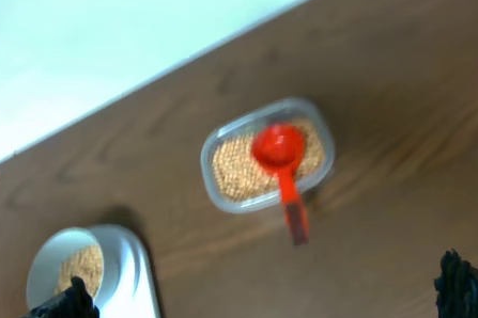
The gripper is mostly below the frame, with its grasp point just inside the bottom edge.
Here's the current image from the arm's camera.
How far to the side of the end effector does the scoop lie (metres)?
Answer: Right by 0.026 metres
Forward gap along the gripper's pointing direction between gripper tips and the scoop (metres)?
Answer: 0.332 metres
